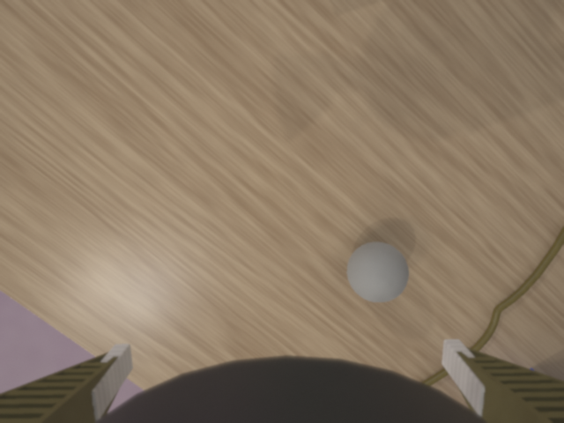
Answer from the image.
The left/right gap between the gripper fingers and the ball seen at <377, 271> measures 5.7cm right.
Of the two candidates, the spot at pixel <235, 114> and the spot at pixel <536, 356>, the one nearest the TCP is the spot at pixel <235, 114>.
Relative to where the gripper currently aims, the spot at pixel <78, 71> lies 13.1cm left and 11.2cm up.
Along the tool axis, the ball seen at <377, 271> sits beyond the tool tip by 10.0cm.
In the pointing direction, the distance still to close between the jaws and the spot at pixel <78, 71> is 13.0cm.
